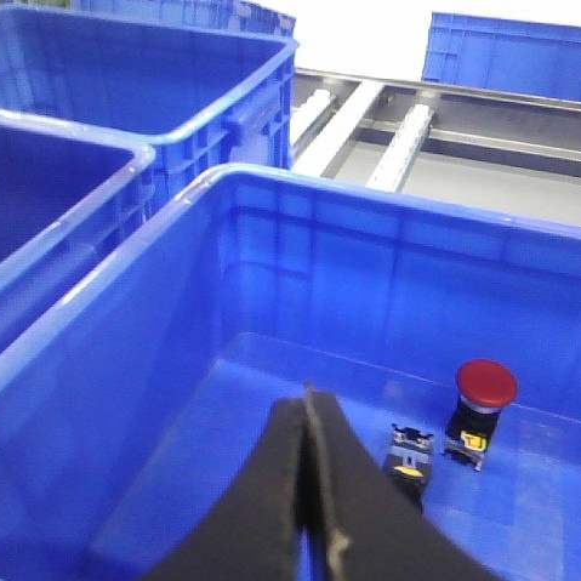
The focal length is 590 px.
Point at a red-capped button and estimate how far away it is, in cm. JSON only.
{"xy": [486, 382], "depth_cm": 37.4}
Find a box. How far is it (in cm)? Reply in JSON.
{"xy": [212, 108], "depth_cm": 49.8}
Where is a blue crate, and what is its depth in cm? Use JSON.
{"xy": [573, 63], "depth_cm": 104.2}
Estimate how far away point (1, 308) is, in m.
0.312
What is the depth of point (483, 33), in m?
1.070
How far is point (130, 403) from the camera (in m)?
0.360
